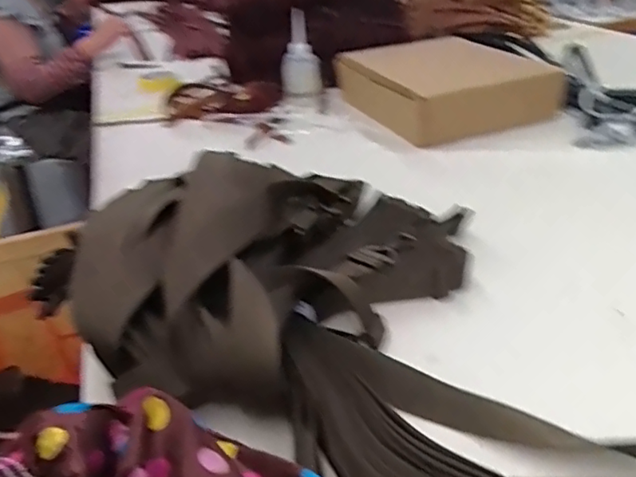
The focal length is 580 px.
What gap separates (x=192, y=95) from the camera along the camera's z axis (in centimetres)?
123.0

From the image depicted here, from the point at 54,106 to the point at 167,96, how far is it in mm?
677

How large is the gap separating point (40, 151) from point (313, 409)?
167.3 cm

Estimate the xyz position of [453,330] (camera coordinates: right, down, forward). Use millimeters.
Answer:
(128, 87, 543)

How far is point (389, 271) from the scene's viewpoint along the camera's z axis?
0.556 m

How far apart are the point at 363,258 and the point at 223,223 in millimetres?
145

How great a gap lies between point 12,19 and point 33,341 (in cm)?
83.9

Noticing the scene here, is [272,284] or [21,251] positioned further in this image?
[21,251]

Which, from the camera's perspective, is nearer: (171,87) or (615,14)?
(171,87)

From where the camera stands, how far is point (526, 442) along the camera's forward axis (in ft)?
1.385

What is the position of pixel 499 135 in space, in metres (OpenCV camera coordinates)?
(0.276, -0.158, 0.879)

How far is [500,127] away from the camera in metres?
0.902

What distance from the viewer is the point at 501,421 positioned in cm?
43.4

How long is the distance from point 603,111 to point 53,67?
4.398 feet

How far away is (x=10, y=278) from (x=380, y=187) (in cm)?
107.4

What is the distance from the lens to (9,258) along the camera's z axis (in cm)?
140.0

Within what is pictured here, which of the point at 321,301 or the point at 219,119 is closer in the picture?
the point at 321,301

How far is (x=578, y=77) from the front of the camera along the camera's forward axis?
0.940 m

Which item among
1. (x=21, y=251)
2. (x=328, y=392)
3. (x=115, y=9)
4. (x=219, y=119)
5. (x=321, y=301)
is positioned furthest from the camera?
(x=115, y=9)

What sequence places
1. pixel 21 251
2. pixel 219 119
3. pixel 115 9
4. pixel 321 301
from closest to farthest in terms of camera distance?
pixel 321 301, pixel 219 119, pixel 21 251, pixel 115 9

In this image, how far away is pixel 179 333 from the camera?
16.74 inches

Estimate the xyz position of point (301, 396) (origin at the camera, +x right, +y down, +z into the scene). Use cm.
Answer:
(-1.2, 11.8, 43.0)

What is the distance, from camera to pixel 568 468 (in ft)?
1.309
